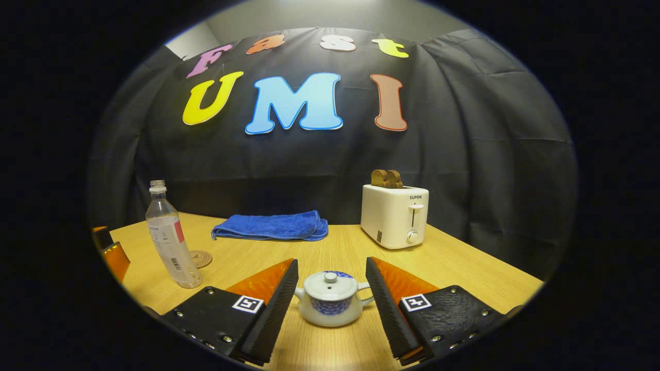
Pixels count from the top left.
Report the depth value at the round coaster seen at column 200, row 257.
(1) 25.0 cm
(2) 41.6 cm
(1)
Any idea how far the white toaster seen at column 394, row 216 is from the folded blue towel seen at column 270, row 227?
(1) 67.9 cm
(2) 34.2 cm
(2)
At what distance from the camera does the teapot seen at column 330, row 299 appear?
(1) 22.8 cm
(2) 41.1 cm
(3) 12.7 cm
(4) 7.1 cm
(3)
